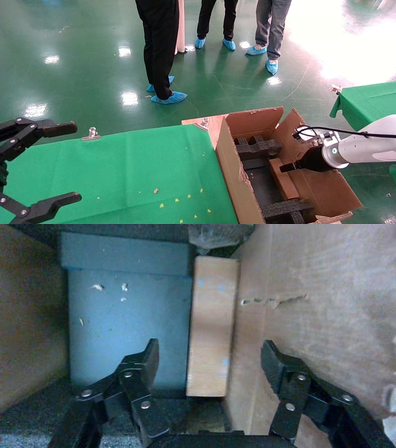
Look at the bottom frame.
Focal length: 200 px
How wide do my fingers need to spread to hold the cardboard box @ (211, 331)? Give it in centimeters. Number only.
5.4
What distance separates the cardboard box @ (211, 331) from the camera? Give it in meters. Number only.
0.254
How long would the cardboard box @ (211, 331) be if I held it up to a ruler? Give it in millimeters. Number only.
176
